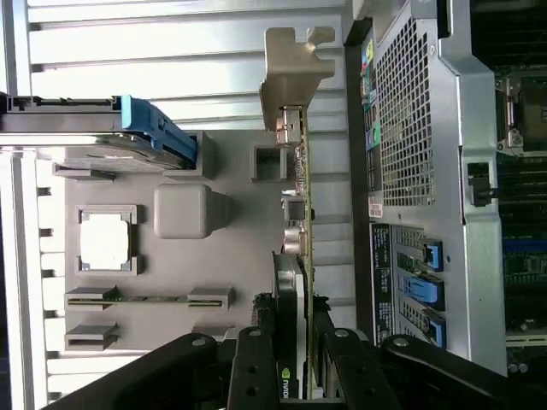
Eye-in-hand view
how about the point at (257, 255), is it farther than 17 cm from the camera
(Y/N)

Y.

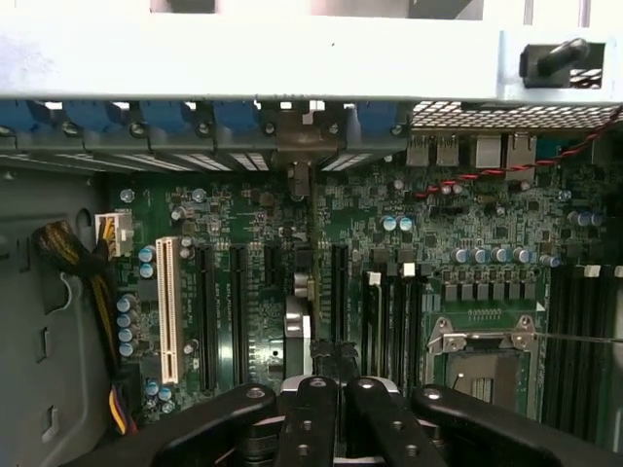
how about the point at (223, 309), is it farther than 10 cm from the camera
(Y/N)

Y.

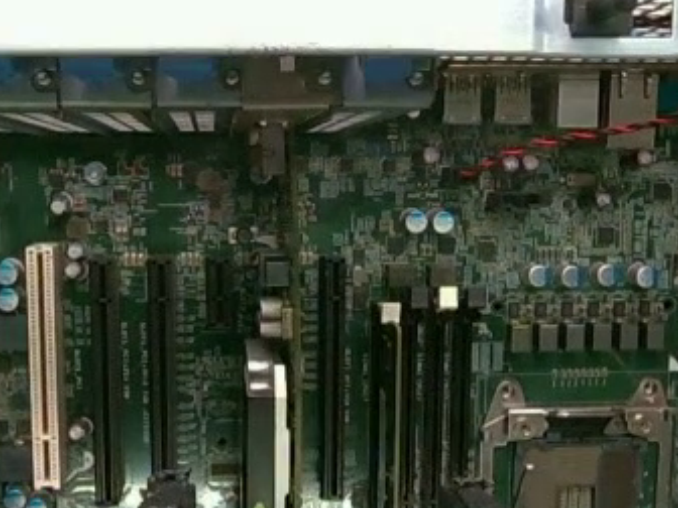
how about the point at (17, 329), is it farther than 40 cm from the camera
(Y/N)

N.

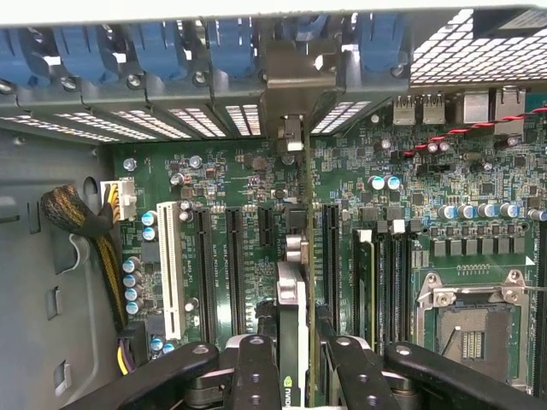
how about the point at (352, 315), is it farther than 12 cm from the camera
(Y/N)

Y.

